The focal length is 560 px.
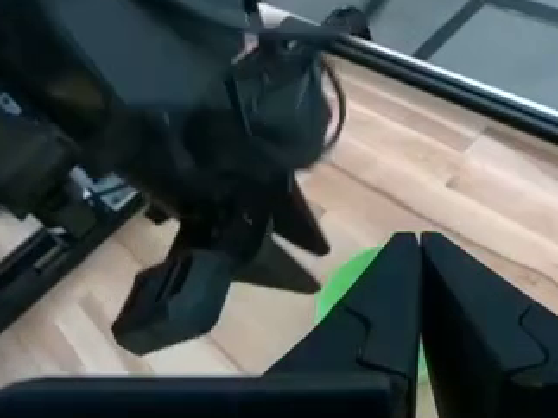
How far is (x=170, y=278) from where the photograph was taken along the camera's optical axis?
0.26 metres

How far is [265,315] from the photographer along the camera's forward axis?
53.9cm

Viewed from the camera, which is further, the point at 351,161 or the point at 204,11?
the point at 351,161

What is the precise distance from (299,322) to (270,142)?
0.29 metres

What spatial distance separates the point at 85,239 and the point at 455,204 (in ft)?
1.34

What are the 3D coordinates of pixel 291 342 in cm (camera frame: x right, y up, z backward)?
(1.3, -11.7, -51.2)

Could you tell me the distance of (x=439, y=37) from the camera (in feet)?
6.54

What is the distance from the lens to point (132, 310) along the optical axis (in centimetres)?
26.7

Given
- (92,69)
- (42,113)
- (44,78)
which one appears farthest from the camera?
(42,113)

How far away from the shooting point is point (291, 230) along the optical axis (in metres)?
0.35

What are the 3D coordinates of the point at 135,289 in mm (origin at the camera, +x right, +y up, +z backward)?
(-64, -36, -275)

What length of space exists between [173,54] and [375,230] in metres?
0.38

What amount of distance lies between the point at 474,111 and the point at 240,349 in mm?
339

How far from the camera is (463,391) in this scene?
7.6 centimetres

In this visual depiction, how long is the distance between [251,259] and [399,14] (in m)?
2.10

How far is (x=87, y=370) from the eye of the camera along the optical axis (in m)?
0.58

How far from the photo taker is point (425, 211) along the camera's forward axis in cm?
53.3

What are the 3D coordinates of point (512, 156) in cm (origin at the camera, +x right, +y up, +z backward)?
(23.1, 5.2, -53.0)

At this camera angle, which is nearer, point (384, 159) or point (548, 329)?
point (548, 329)

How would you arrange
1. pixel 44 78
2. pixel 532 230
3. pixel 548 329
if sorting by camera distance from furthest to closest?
pixel 532 230, pixel 44 78, pixel 548 329

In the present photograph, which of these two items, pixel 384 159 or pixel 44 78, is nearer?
pixel 44 78

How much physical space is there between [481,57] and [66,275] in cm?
161.8

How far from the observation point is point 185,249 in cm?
27.4
